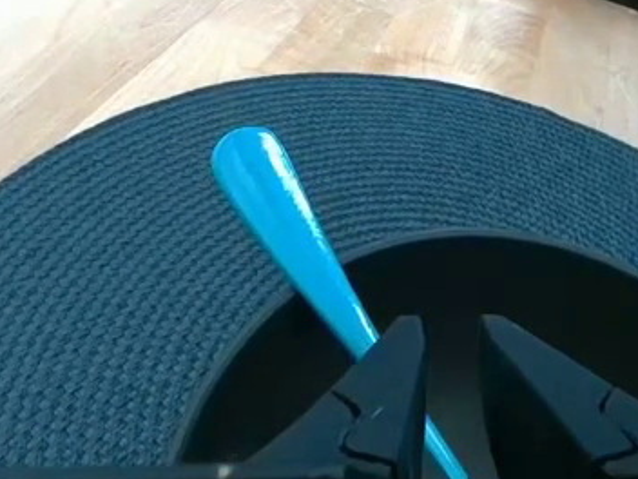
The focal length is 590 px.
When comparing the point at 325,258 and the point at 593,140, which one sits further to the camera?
the point at 593,140

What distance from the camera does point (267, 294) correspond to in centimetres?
22.0

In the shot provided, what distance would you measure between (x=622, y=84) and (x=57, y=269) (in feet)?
1.085

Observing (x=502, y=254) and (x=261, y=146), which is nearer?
(x=261, y=146)

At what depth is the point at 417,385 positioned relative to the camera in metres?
0.078

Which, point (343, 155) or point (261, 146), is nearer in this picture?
point (261, 146)

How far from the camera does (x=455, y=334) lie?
0.161 metres

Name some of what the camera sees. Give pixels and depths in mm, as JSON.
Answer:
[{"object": "blue utensil", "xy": [292, 240], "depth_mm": 130}]

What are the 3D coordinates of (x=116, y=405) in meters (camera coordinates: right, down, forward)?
(-0.061, 0.051, 0.189)

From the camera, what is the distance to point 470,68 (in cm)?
34.0

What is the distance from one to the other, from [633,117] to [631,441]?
32.6 cm

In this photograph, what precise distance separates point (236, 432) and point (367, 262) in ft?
0.161

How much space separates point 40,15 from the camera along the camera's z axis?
0.324 metres

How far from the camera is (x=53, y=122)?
272 mm

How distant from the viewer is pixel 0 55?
0.299m

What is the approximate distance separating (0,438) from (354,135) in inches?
7.23

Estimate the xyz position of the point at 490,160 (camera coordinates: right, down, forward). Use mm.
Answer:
(85, -39, 282)

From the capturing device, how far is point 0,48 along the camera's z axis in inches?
11.88
